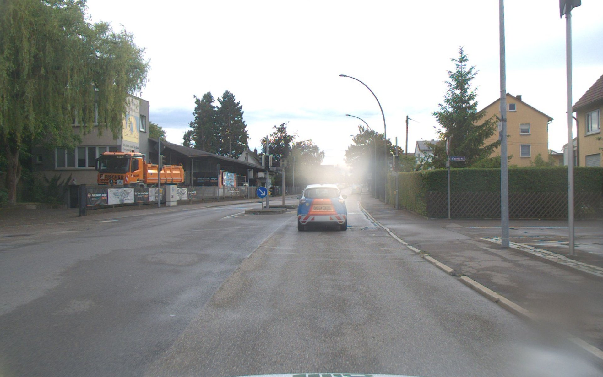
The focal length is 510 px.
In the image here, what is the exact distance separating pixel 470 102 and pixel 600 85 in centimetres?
963

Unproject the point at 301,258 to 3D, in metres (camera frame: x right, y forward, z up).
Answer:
(-0.10, 10.59, -1.45)

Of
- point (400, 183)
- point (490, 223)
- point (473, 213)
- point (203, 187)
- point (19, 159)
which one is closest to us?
point (490, 223)

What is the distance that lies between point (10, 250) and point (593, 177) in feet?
68.0

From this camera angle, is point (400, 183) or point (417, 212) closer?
point (417, 212)

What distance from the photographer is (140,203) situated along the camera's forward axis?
3025cm

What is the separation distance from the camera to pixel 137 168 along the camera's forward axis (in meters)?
32.3

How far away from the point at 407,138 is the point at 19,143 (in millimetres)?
27590

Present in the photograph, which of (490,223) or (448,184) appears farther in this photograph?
(448,184)

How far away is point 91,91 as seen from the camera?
2465 centimetres

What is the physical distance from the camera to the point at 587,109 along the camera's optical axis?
34.0 m

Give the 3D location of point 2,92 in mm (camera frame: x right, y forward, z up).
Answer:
(-12705, 21226, 3717)

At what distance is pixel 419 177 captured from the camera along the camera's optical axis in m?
23.3

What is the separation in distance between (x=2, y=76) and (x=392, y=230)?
55.8 ft

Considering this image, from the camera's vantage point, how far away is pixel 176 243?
13.2m

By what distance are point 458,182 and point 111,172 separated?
2155 centimetres

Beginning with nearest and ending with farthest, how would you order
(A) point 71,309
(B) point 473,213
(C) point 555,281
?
(A) point 71,309, (C) point 555,281, (B) point 473,213

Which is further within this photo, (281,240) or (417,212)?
(417,212)

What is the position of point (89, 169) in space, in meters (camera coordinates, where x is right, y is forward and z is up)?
(-16.80, 39.32, 1.17)

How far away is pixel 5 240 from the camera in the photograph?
13780 mm

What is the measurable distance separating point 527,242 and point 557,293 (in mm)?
5761

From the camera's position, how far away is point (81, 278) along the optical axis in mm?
8141

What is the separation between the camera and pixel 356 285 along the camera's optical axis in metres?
7.78
